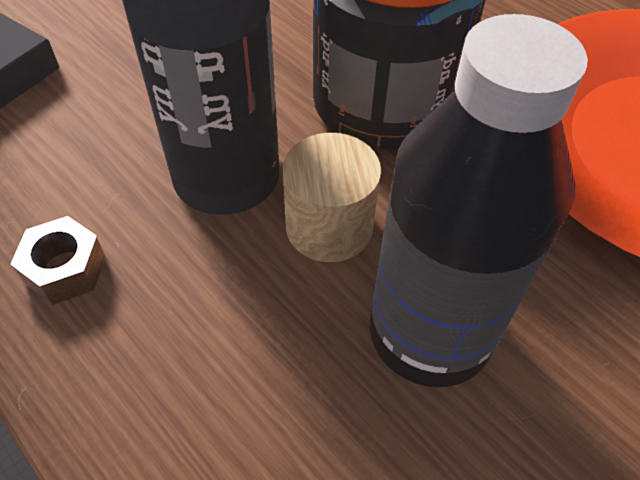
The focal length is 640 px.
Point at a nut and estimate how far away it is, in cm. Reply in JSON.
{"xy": [54, 245], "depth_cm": 29.3}
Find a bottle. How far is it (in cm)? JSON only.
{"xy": [476, 201], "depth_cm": 17.4}
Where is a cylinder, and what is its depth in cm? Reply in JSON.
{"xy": [330, 196], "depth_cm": 26.7}
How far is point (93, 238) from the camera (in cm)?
28.4
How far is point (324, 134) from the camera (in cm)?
28.8
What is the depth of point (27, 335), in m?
0.275
